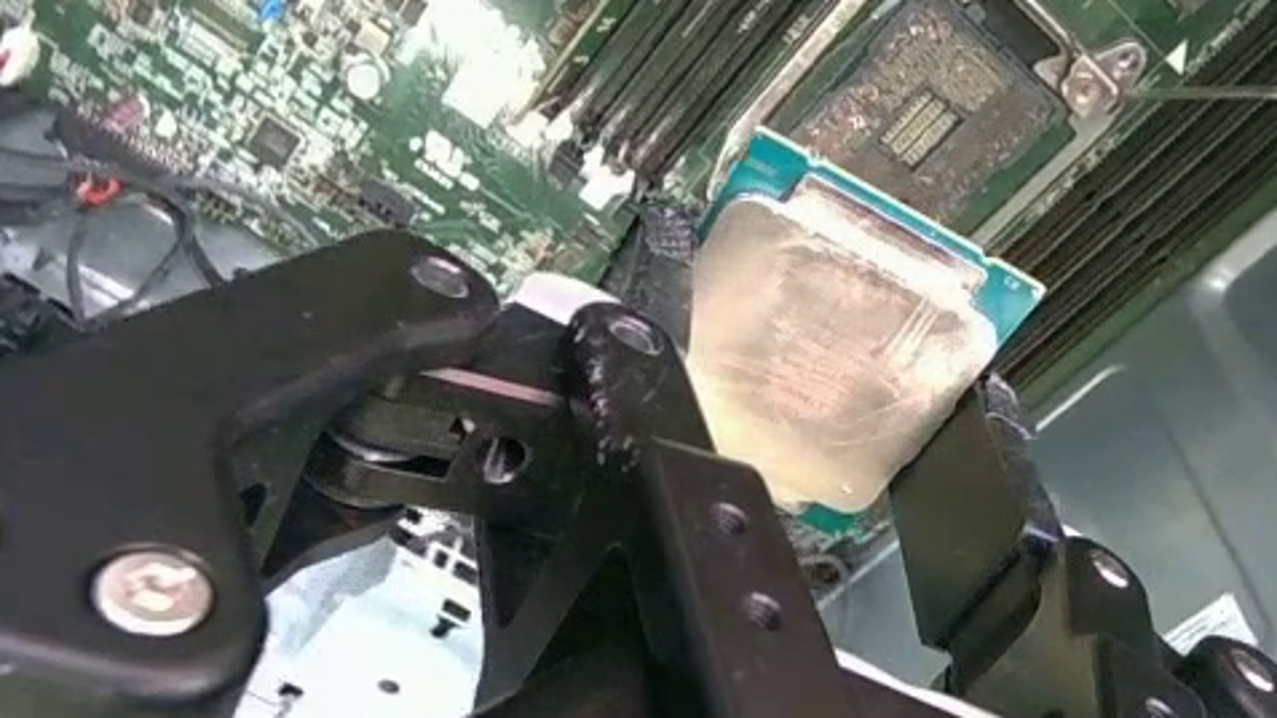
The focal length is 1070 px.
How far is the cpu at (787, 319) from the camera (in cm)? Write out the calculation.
True size: about 4.1 cm
Endpoints: (693, 263), (943, 413)
Size in the image = sqrt((943 - 693)^2 + (413 - 263)^2) = 292 px
Depth = focal length * true size / size in the image = 1070 * 4.1 / 292 = 15.0 cm
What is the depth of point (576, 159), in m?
0.271
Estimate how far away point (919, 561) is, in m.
0.142
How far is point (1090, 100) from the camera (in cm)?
27.0
